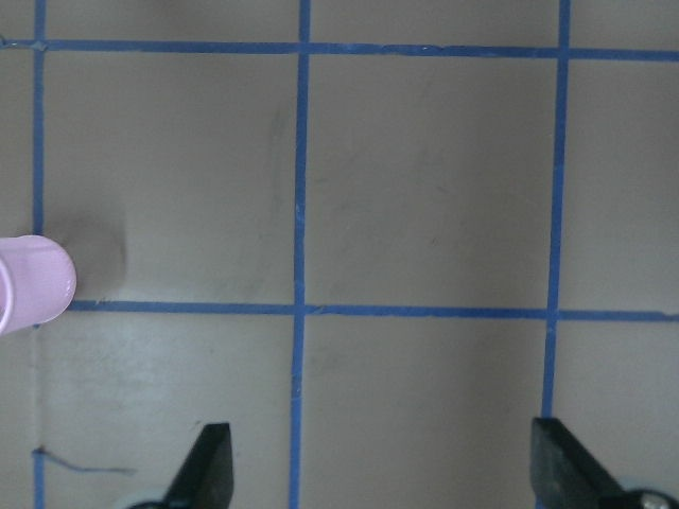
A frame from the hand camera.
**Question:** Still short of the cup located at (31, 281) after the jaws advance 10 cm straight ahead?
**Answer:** Yes

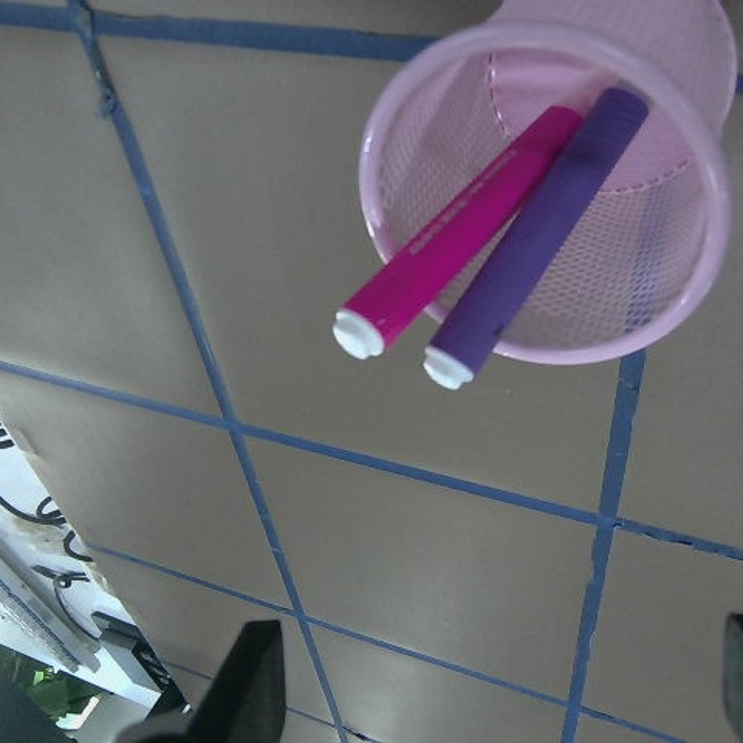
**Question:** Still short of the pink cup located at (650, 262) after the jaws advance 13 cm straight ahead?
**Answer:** No

